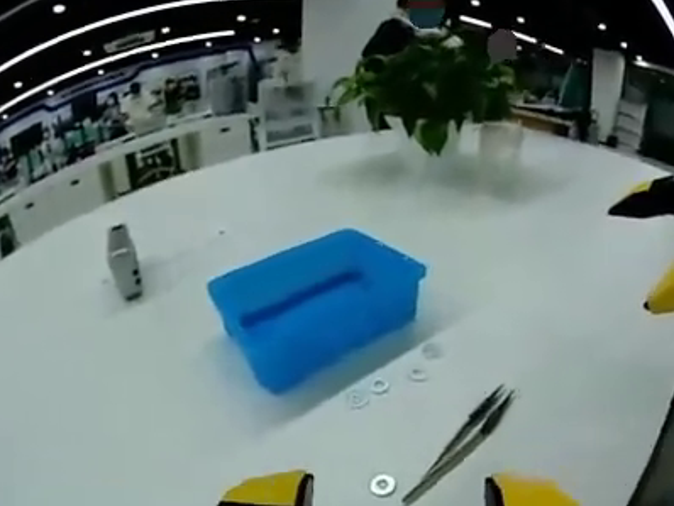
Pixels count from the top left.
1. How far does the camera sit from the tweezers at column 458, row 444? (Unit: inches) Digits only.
8.0
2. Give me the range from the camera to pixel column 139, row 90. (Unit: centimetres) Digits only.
424.2
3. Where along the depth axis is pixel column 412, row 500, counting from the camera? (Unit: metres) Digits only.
0.174
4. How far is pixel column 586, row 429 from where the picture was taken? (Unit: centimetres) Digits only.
19.0
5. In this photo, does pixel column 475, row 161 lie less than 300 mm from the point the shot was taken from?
no
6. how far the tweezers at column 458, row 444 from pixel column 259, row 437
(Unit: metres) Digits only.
0.140
